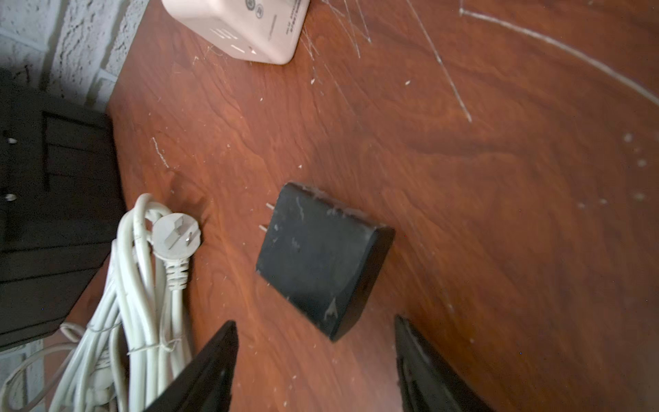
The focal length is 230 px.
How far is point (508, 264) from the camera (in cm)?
8.2
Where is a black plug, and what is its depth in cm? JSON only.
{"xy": [321, 256], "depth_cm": 9.5}
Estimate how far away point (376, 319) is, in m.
0.105
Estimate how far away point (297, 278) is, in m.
0.101
